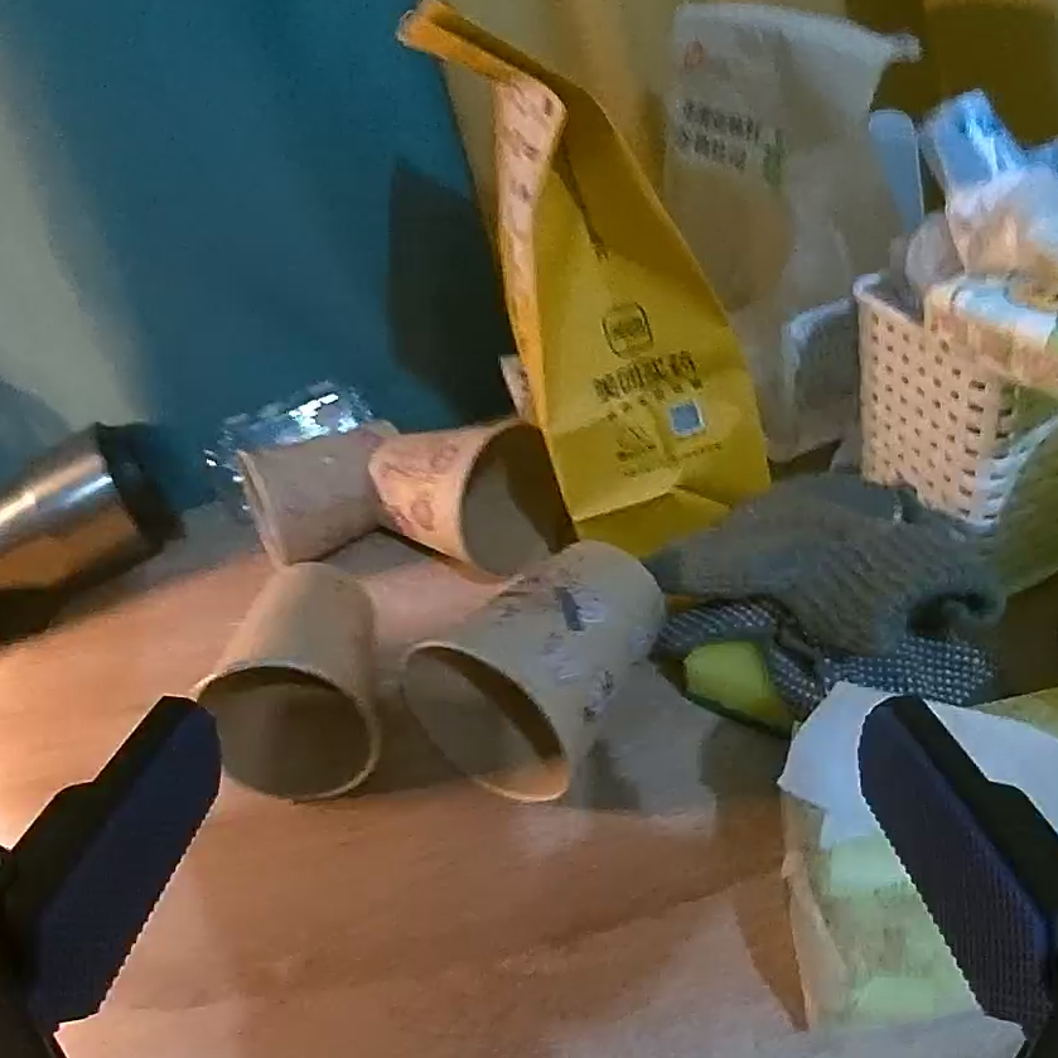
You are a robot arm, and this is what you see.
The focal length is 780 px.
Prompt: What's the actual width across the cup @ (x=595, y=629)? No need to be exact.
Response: 2 in

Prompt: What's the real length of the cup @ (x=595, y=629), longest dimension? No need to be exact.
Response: 4 in

